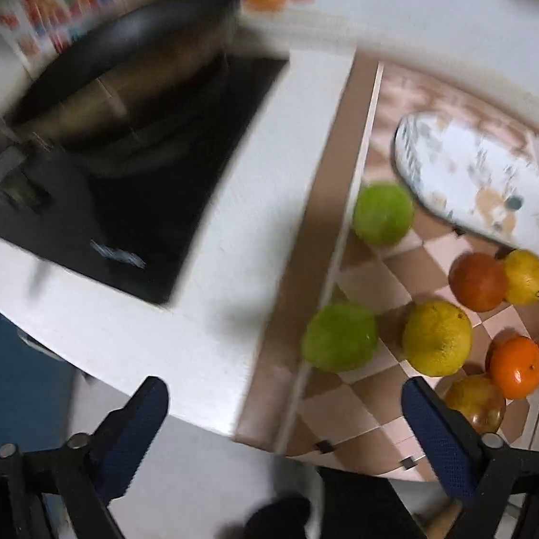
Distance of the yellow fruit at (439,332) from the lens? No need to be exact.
Approx. 19 cm
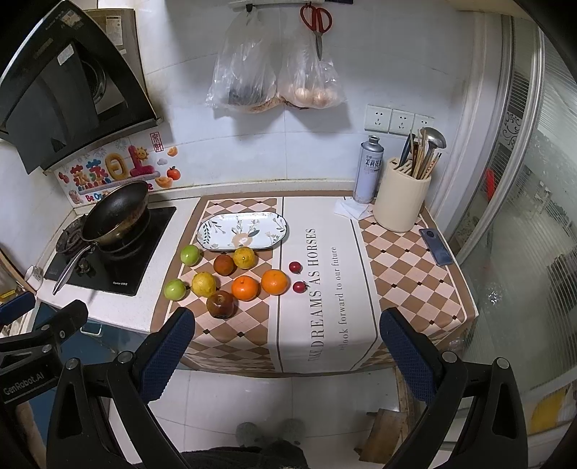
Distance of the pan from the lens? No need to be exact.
Approx. 67 cm
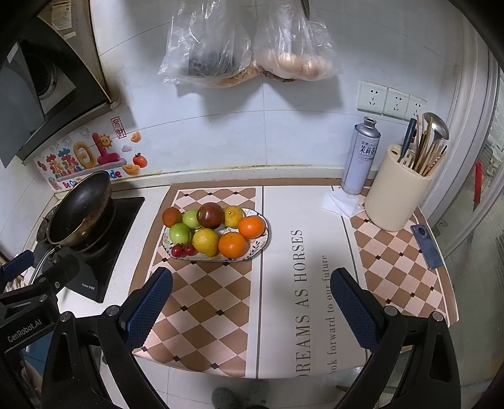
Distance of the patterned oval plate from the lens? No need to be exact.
Approx. 46 cm
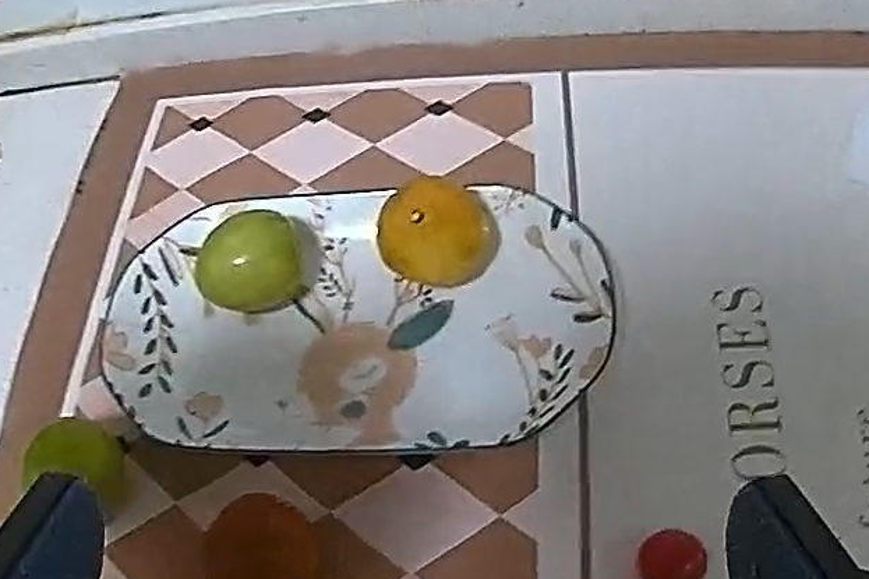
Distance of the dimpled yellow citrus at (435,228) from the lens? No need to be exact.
Approx. 43 cm
